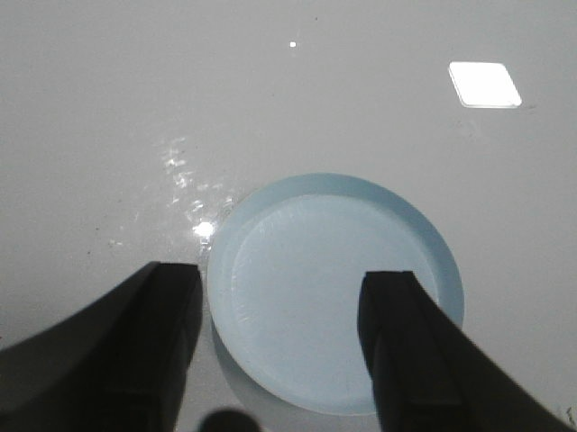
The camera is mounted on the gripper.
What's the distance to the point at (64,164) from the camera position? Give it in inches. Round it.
Approx. 15 in.
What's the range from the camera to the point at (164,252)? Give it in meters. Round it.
Approx. 0.34 m.
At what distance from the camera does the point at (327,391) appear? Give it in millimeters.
Approx. 291 mm.
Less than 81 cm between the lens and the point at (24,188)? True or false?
True.
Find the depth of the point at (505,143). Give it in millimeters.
Approx. 436 mm.
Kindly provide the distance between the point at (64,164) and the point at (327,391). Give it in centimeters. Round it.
Approx. 28 cm.
